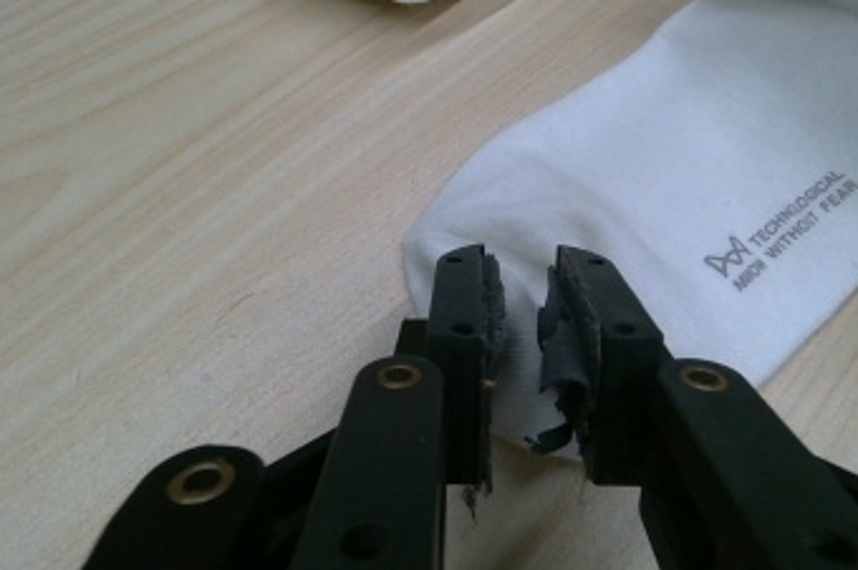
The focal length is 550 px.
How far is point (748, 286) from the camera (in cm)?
11.6
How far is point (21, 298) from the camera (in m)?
0.12
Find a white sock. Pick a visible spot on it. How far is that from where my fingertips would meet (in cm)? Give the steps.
Where the fingertips would meet: pixel (521, 304), depth ≈ 11.4 cm
White sock: pixel (743, 162), depth ≈ 12.6 cm
Forward = object depth - fingertip depth = 12.6 - 11.4 = 1.2 cm
Right of the fingertips ≈ 5.3 cm
Down from the fingertips ≈ -3.2 cm
Distance = √(forward² + right² + down²) = √(1.2² + 5.3² + (-3.2)²) = 6.3 cm
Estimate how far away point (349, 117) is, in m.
0.14
